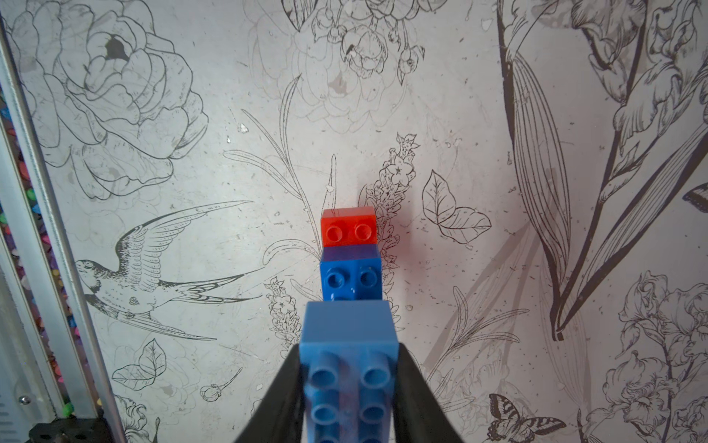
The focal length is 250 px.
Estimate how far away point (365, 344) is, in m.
0.080
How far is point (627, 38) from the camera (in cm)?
16.8
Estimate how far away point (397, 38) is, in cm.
16.8
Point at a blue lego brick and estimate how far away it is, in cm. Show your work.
Position in the image: (350, 265)
Opposite edges: (320, 273), (381, 271)
Apparent span = sqrt((381 - 320)^2 + (273 - 271)^2) = 61 px
Real span ≈ 3.1 cm
Depth = focal length * real span / apparent span = 250 * 3.1 / 61 = 12.7 cm
